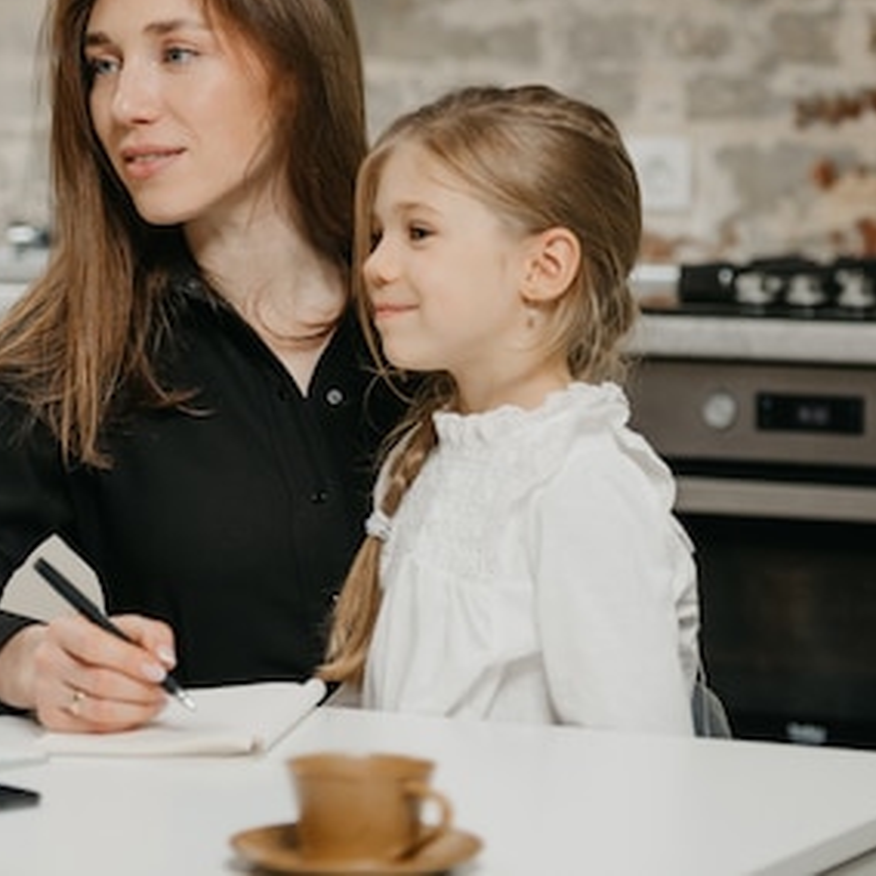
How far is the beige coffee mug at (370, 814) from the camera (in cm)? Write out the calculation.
Edges: (297, 814), (451, 814)
Physical size: about 7.3 cm
Size in the image = 451 - 297 = 154 px
Focal length: about 2970 px
Depth = focal length * physical size / size in the image = 2970 * 7.3 / 154 = 140.8 cm
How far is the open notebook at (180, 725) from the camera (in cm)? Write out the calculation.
Edges: (43, 734), (315, 709)
Physical size: about 17.1 cm
Size in the image = sqrt((315 - 43)^2 + (734 - 709)^2) = 273 px
Depth = focal length * physical size / size in the image = 2970 * 17.1 / 273 = 186.0 cm
